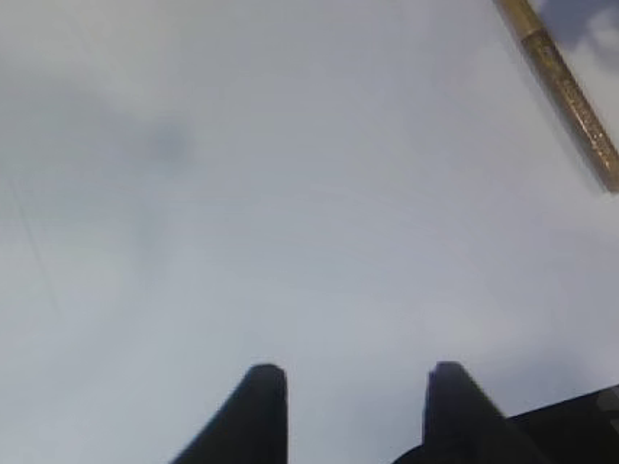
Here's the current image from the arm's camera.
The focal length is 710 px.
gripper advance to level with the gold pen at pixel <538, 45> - 285 mm.
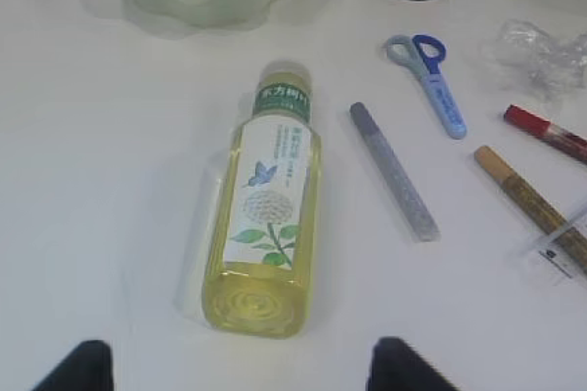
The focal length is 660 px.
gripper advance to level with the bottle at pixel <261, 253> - 223 mm.
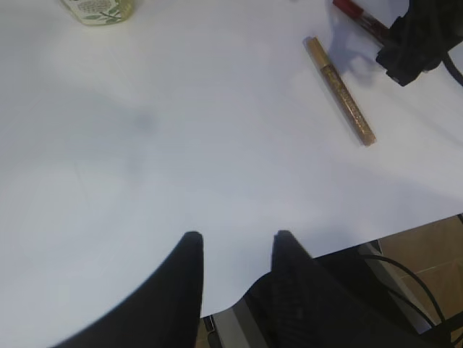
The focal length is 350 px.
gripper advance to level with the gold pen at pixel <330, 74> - 284 mm.
